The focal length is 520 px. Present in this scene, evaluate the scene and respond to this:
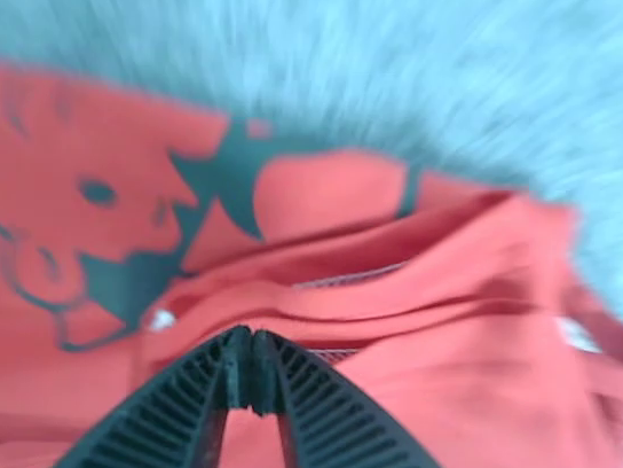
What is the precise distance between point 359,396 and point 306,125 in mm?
92

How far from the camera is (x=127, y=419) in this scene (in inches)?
3.47

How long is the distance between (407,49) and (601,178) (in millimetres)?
71

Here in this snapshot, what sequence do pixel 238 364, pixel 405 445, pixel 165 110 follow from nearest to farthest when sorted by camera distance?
pixel 405 445 < pixel 238 364 < pixel 165 110

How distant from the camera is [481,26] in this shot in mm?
159

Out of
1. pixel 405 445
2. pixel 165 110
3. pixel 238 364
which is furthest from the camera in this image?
pixel 165 110

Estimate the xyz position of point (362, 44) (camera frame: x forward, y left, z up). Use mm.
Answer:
(161, -16, 58)

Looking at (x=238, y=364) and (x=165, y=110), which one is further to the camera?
(x=165, y=110)

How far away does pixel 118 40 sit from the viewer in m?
0.16

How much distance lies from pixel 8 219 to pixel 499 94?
0.489 feet

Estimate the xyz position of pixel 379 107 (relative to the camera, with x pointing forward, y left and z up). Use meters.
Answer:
(0.162, -0.021, 0.039)

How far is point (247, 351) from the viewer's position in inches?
4.71

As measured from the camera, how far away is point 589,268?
16.2 centimetres

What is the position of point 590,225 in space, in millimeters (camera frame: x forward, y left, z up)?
(162, -85, 3)

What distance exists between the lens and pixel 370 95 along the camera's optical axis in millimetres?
162

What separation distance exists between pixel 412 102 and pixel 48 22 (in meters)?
0.12

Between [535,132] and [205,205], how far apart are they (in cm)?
10.1

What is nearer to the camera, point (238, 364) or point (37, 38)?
point (238, 364)

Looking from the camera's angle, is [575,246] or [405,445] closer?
[405,445]

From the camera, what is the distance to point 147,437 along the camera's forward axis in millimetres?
87

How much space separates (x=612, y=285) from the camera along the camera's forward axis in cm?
16.2

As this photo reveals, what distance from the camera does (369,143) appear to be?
0.16 m

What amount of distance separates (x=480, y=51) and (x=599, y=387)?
4.06 inches
